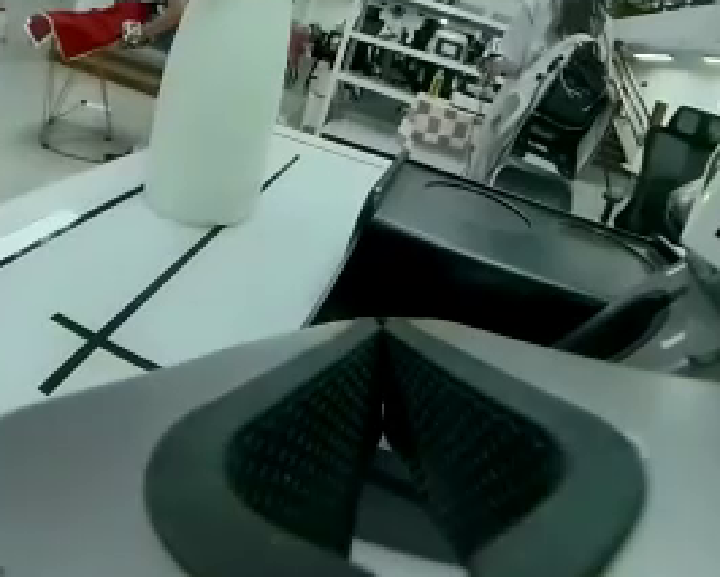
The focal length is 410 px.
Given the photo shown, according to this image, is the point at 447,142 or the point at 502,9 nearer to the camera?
the point at 447,142

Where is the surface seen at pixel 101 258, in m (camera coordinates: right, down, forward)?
(-0.152, -0.008, 0.228)

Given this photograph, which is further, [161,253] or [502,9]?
[502,9]

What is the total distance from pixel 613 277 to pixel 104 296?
297 mm

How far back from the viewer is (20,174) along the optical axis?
5.275ft

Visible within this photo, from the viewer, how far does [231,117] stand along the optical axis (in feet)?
0.823

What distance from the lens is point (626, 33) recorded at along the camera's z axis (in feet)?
11.967

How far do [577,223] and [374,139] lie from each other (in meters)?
3.341

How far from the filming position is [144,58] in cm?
286.3

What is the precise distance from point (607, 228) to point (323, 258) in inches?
9.38

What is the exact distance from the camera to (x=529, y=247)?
0.823 feet

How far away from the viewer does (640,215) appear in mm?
1791

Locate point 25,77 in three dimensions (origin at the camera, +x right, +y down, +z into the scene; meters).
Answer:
(-2.732, -1.407, 2.462)

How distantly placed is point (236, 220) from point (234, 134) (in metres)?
0.071

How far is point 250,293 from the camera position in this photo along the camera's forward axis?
9.99 inches

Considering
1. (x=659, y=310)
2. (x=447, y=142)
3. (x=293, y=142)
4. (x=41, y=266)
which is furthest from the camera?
(x=447, y=142)

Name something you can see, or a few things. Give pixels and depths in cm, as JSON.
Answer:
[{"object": "box", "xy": [477, 250], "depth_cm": 22.5}]

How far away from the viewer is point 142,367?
0.608 ft
